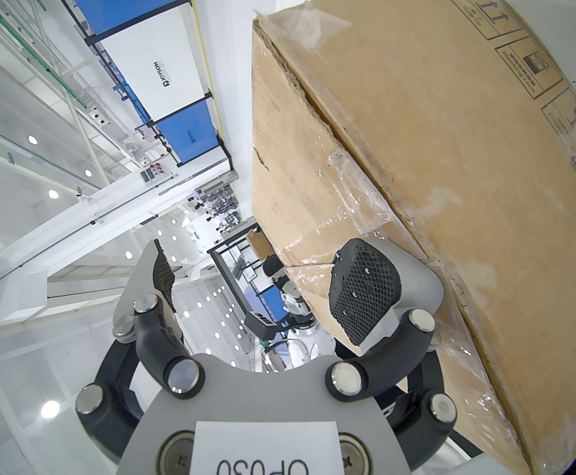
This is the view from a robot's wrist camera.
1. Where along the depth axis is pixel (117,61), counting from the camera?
That's 2.278 meters.
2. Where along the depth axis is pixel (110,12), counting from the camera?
That's 1.830 meters.
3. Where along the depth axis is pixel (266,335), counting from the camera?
That's 0.397 meters.
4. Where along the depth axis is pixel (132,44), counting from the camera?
That's 2.213 meters.
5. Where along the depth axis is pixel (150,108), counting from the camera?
That's 3.084 meters.
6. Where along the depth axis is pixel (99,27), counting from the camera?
That's 1.890 meters.
